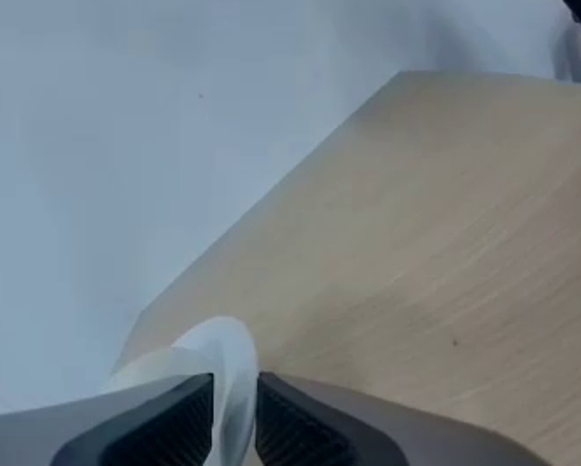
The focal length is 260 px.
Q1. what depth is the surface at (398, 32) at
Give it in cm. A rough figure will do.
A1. The depth is 45 cm.

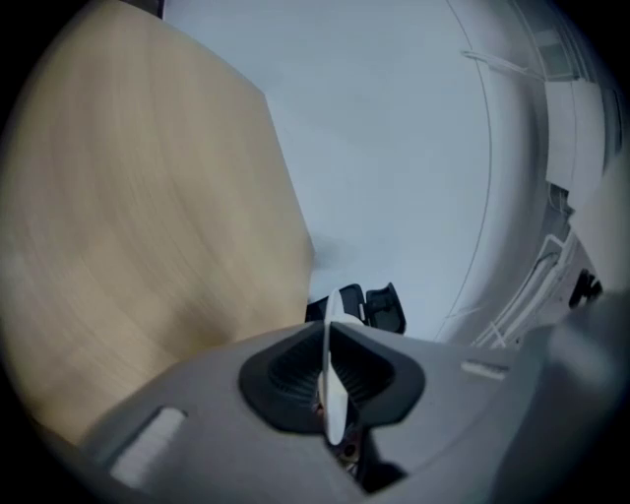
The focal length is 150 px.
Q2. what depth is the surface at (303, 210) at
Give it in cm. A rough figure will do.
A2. The depth is 88 cm.

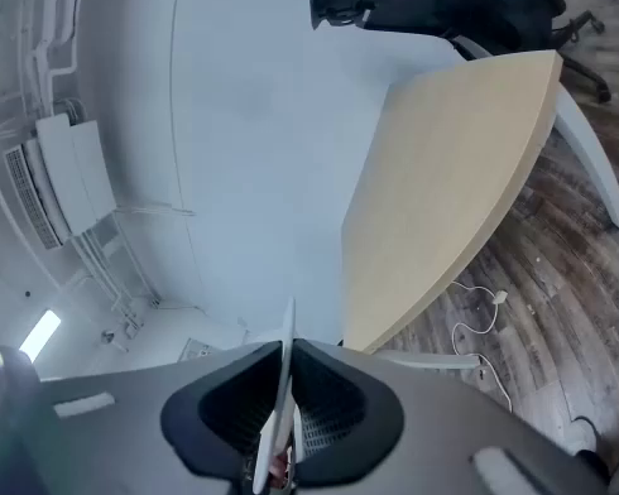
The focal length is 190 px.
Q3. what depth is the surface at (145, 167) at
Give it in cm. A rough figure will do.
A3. The depth is 137 cm.

